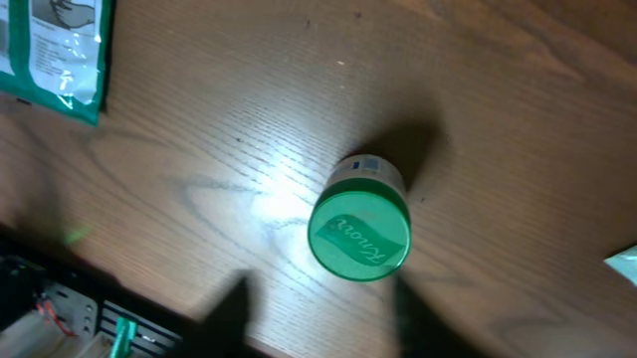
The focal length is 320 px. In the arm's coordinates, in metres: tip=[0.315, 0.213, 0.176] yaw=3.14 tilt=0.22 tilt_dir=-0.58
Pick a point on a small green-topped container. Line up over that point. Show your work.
Small green-topped container: at (359, 228)
Where the gripper would land: (352, 171)
Offset right in the picture ≈ 0.008 m
Offset up in the picture ≈ -0.028 m
Picture right, in the arm's axes = (cos(yaw), sin(yaw)) = (cos(3.14), sin(3.14)) = (-1.000, 0.002)
Picture up, in the arm's axes = (-sin(yaw), cos(yaw)) = (-0.002, -1.000)
Move = offset right · picture right + offset up · picture up = 0.008 · (-1.000, 0.002) + (-0.028) · (-0.002, -1.000) = (-0.008, 0.028) m
Goal = tip + move = (0.315, 0.213) + (-0.008, 0.028) = (0.307, 0.241) m
Length of the move = √((-0.008)² + 0.028²) = 0.029 m
Lined up to begin with (within 0.02 m)? 0.029 ≥ 0.02, so no
